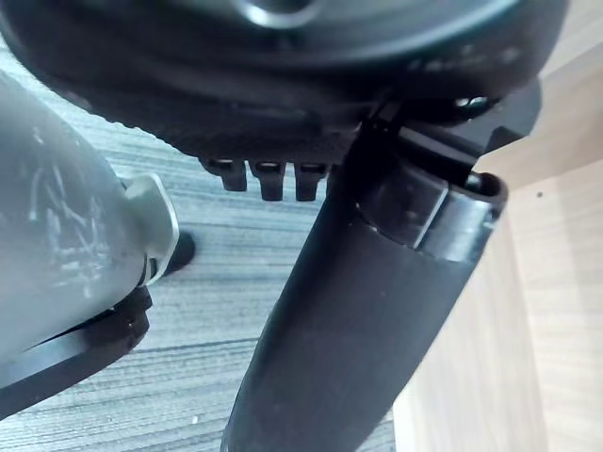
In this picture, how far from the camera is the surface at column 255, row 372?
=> 3.1 in
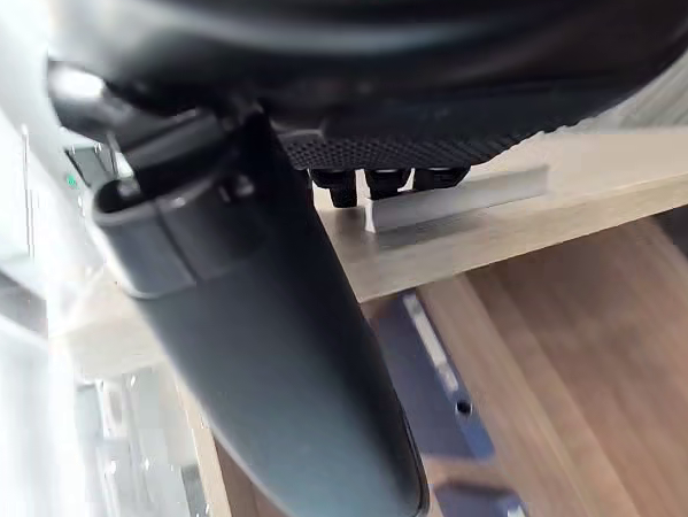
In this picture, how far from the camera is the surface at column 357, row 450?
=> 2.4 in
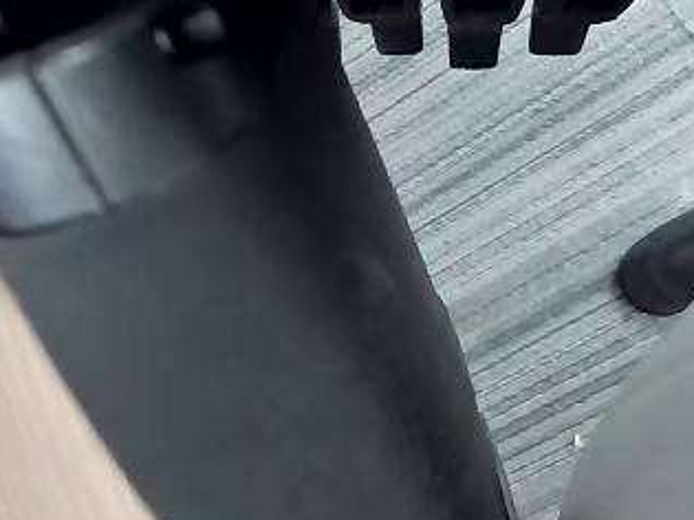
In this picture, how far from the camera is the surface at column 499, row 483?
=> 3.4 in
